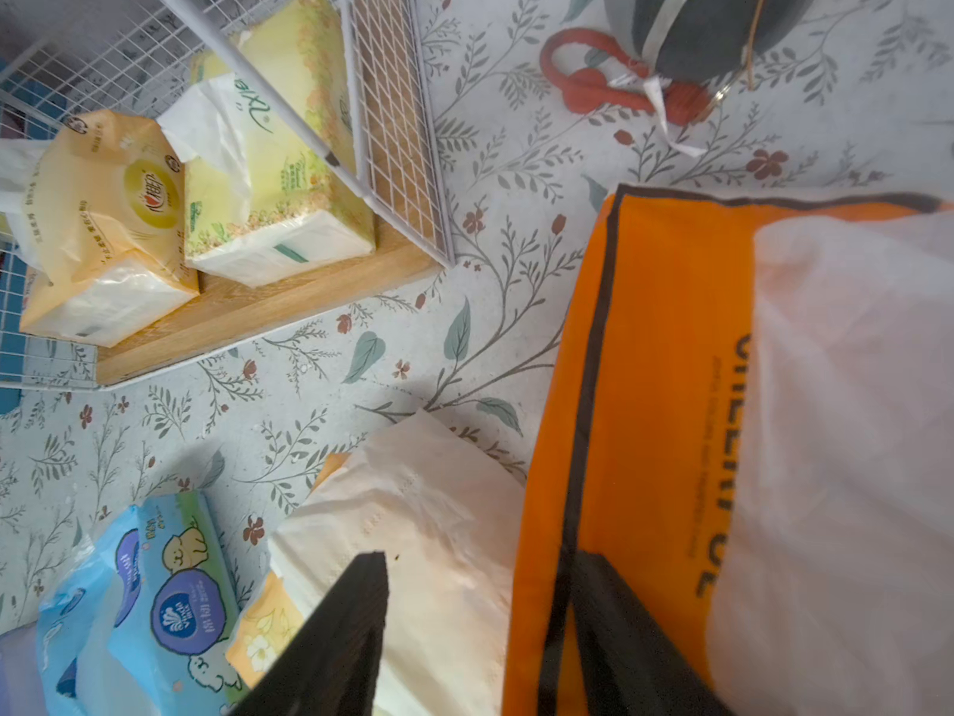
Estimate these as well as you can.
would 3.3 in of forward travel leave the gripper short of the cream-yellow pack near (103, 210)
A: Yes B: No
A
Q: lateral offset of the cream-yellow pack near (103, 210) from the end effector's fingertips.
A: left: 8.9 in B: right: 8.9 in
A
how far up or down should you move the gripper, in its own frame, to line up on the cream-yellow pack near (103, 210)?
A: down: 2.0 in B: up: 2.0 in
B
